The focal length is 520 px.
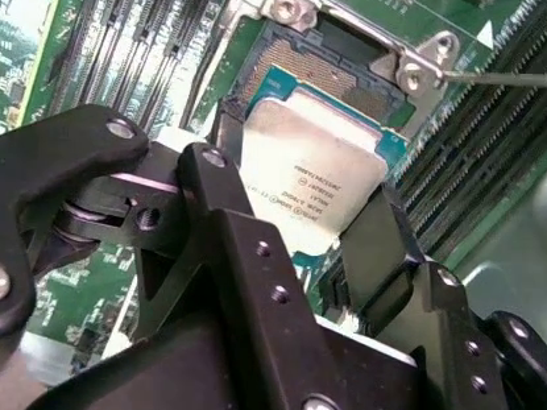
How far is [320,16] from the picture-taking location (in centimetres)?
15.8

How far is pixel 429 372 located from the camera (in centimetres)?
9.3

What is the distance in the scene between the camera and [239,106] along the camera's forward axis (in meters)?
0.146

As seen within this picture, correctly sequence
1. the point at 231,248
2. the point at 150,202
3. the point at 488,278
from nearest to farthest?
the point at 231,248, the point at 150,202, the point at 488,278

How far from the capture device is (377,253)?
0.449 ft

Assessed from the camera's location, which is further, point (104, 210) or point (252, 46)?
point (252, 46)

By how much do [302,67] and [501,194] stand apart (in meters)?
0.090

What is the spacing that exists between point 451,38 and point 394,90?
2.3 centimetres

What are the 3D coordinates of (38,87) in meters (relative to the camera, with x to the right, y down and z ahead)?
(-0.067, -0.033, 0.145)

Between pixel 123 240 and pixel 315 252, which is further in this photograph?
pixel 315 252

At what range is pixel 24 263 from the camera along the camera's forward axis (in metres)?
0.066

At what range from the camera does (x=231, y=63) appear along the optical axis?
16.6cm

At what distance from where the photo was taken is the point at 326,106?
5.80 inches

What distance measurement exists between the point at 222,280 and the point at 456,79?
117 millimetres

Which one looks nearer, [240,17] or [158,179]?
[158,179]

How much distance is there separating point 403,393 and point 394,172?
112 mm

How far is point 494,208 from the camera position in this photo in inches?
7.82

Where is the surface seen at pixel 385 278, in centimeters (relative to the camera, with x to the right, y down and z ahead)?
(2.7, 1.8, 12.9)

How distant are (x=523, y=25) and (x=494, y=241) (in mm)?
82

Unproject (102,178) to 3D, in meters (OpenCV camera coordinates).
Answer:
(-0.033, -0.005, 0.100)

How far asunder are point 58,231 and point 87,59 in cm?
8.2

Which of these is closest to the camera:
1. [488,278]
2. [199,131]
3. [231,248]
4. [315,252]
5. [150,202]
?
[231,248]

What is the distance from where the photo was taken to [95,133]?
10.1cm
